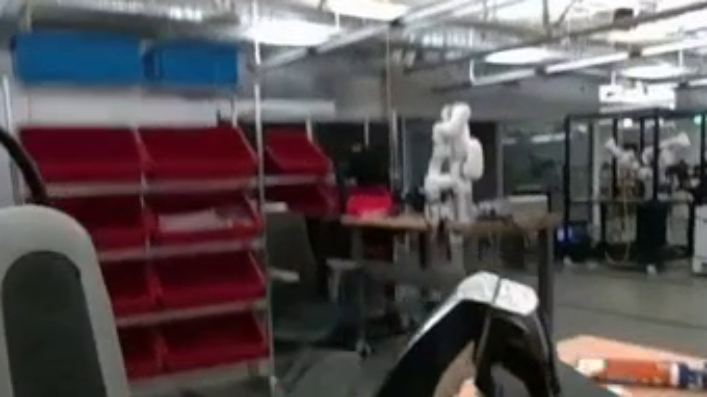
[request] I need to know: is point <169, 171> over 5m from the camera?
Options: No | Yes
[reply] No
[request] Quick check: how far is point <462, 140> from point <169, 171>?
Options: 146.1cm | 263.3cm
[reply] 146.1cm
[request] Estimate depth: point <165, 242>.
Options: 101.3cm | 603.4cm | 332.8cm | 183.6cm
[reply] 332.8cm
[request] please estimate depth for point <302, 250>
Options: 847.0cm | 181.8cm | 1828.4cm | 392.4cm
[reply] 392.4cm
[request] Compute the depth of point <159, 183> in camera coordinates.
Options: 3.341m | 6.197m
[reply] 3.341m
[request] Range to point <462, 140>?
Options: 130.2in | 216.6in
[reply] 130.2in
